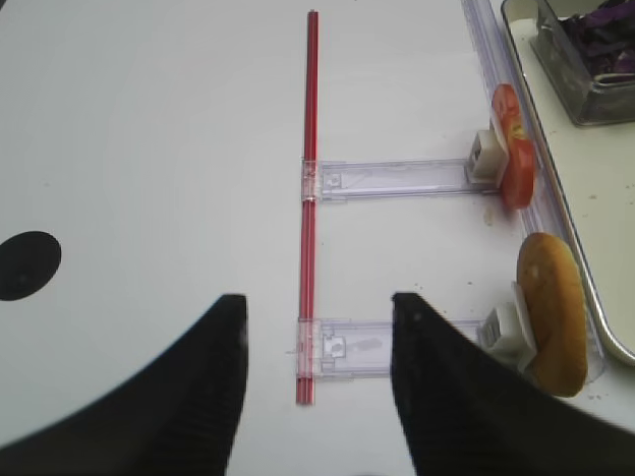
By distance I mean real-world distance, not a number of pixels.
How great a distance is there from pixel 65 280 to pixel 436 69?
360 mm

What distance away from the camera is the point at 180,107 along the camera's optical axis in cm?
44.9

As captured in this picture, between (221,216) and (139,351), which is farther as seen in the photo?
(221,216)

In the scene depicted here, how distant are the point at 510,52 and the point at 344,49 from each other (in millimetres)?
153

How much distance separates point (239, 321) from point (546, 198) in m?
0.33

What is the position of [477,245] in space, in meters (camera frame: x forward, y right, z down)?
(0.362, 0.116, 0.005)

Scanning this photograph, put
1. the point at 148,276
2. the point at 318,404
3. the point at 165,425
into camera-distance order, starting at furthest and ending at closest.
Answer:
the point at 148,276 > the point at 318,404 > the point at 165,425

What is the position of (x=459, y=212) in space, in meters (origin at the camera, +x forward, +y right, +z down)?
(0.377, 0.107, -0.020)

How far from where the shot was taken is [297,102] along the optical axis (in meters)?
0.45

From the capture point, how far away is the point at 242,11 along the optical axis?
0.51m

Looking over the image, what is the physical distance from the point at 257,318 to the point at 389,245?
0.11 metres

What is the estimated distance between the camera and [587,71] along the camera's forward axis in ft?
1.23

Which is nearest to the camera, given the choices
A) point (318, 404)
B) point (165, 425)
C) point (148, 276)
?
point (165, 425)

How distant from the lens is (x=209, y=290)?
14.01 inches

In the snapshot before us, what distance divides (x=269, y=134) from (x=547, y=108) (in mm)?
237

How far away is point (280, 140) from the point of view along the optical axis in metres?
0.42

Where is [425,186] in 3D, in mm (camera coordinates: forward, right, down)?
(391, 85, -41)

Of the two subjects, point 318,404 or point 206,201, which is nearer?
point 318,404

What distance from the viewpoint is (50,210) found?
401 millimetres

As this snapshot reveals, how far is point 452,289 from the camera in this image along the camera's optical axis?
0.35 meters

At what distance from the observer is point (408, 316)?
106 mm

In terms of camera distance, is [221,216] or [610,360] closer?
[610,360]

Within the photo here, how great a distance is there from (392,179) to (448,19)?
0.678 feet
